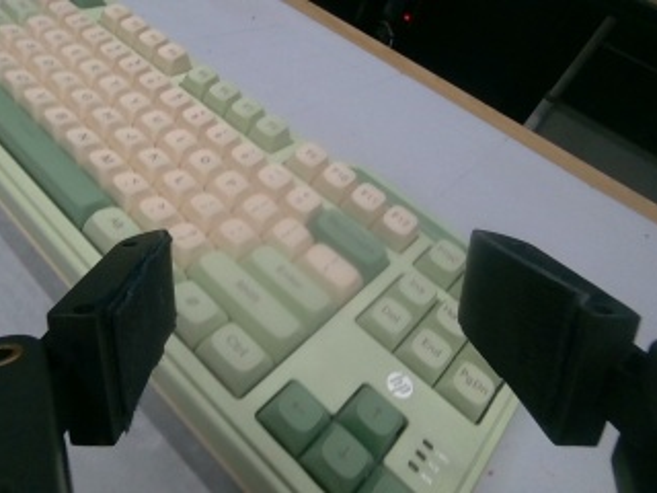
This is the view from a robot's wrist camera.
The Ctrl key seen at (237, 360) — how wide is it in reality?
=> Somewhere near 2.2 centimetres.
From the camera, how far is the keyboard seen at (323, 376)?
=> I'd say 16.1 centimetres.
